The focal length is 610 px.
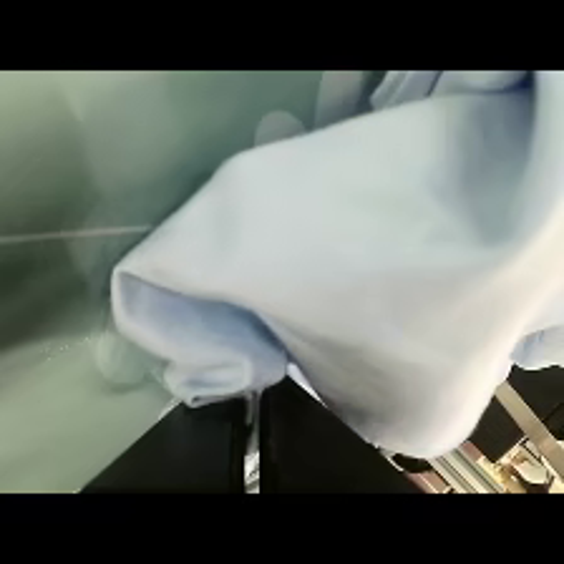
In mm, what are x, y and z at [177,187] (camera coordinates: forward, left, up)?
(128, 18, 22)

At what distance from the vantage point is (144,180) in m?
0.121

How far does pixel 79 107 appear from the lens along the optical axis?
101 mm

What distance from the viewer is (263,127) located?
0.134m

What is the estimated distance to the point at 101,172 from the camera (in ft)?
0.371

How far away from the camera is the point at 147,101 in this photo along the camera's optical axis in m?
0.109

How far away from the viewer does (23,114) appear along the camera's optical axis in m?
0.095

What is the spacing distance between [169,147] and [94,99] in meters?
0.021

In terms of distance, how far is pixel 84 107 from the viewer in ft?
0.333

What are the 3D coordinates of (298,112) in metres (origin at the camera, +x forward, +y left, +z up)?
(0.139, -0.008, 0.041)

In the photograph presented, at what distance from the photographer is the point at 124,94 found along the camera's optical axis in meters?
0.105

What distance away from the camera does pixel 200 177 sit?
0.430 ft

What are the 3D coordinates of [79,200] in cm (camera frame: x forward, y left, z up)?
(11.4, 3.4, 1.7)

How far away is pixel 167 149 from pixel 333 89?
0.153 feet
